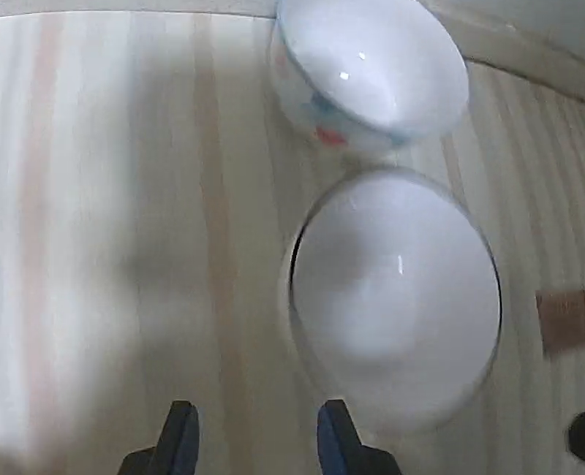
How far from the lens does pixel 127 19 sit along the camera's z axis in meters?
0.249

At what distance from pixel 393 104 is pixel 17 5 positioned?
24.7 cm

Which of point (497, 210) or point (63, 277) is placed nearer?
point (63, 277)

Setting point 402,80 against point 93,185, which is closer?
point 93,185

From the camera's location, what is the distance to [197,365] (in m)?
0.214

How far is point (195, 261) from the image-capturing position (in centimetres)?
22.8

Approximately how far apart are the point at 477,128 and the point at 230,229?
0.715 ft

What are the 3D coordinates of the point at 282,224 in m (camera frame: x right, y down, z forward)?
(-0.005, -0.007, 0.250)

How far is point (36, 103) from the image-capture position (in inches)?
8.60

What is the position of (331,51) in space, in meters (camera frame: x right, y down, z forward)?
(0.028, -0.126, 0.286)

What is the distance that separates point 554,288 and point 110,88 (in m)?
0.349

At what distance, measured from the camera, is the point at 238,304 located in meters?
0.229

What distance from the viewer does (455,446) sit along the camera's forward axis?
0.832 feet

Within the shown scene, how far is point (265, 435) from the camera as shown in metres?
0.216

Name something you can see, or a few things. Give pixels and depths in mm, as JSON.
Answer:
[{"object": "glossy round white bowl", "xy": [393, 295], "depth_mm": 224}, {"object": "patterned bowl", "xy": [367, 63], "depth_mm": 287}]

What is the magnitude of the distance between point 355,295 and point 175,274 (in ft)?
0.298

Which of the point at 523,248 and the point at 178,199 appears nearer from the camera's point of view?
the point at 178,199

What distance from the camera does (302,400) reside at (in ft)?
0.748
